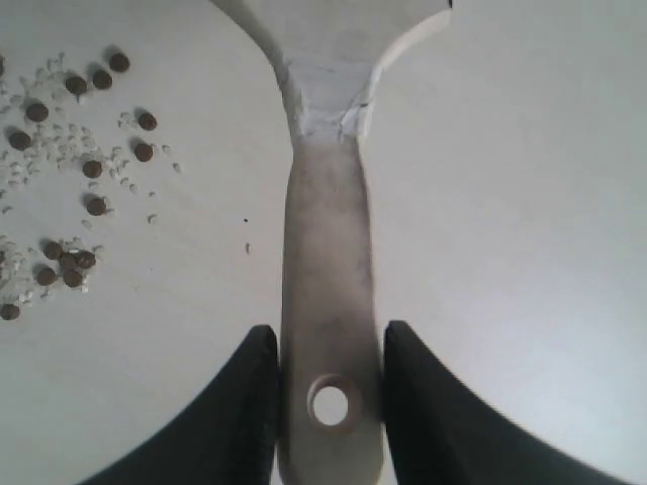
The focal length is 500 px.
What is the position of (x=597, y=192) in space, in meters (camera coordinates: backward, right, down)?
(-0.261, 0.143, -0.016)

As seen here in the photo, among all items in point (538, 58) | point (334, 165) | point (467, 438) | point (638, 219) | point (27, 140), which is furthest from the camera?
point (638, 219)

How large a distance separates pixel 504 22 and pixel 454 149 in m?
0.061

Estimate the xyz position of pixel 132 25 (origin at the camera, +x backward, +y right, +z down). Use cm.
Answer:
(-21.0, -7.9, -8.2)

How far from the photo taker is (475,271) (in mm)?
261

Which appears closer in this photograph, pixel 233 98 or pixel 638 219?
pixel 233 98

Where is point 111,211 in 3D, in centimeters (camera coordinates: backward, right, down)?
(-22.7, -9.5, -0.5)

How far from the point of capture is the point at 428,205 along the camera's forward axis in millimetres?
249

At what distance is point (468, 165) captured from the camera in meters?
0.247

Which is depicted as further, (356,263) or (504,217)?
(504,217)

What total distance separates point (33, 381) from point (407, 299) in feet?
0.613

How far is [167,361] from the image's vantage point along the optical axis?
9.75 inches

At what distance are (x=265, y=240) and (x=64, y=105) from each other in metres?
0.104

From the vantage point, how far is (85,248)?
9.02 inches

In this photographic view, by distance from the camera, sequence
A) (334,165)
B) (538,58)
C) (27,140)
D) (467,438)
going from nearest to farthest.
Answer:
1. (467,438)
2. (334,165)
3. (27,140)
4. (538,58)

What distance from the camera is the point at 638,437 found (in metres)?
0.304

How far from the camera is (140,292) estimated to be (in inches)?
9.36

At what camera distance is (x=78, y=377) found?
243 millimetres

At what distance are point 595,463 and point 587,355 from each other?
75mm

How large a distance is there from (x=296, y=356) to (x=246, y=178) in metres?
0.138

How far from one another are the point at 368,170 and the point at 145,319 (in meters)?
0.129

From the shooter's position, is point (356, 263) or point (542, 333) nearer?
point (356, 263)

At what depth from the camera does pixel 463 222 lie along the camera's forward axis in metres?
0.254
